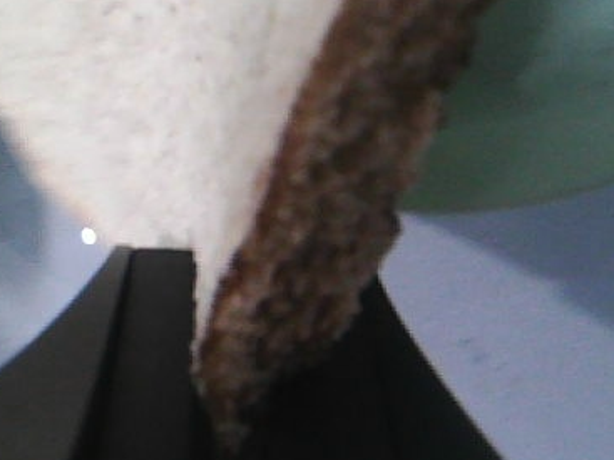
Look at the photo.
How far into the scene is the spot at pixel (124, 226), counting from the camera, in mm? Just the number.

146

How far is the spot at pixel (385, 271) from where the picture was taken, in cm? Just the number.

16.5

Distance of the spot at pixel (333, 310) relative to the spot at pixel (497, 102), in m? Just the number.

0.050

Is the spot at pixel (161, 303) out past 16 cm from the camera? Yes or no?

no

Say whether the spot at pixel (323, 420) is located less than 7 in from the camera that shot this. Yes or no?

yes

